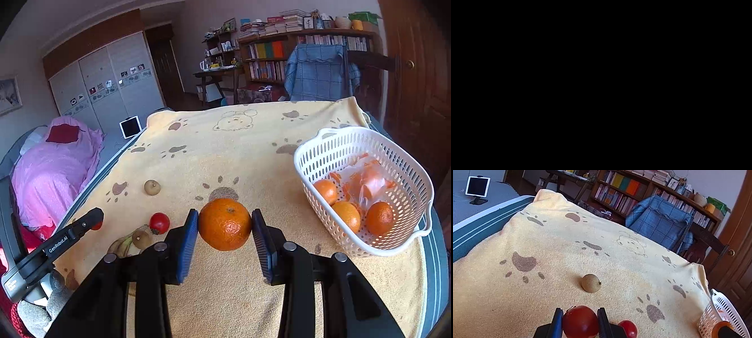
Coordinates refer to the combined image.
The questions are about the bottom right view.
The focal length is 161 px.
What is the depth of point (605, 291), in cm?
24.8
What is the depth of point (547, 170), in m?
2.400
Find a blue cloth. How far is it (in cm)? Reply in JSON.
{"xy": [660, 222], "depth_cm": 124.2}
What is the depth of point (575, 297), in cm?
21.6
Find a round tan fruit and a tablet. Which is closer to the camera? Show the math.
Round tan fruit: pixel (591, 282), depth: about 22.4 cm
Tablet: pixel (478, 186), depth: about 97.9 cm
Comparison: 22.4 < 97.9
Closer: round tan fruit
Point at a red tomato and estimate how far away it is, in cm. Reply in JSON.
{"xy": [580, 328], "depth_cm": 10.8}
